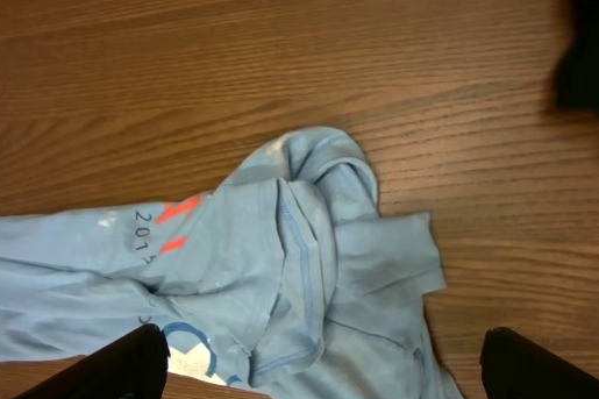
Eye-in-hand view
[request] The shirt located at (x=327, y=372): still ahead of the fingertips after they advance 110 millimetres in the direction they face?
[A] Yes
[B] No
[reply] A
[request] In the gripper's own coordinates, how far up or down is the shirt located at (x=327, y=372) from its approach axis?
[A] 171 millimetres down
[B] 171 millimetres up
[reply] A
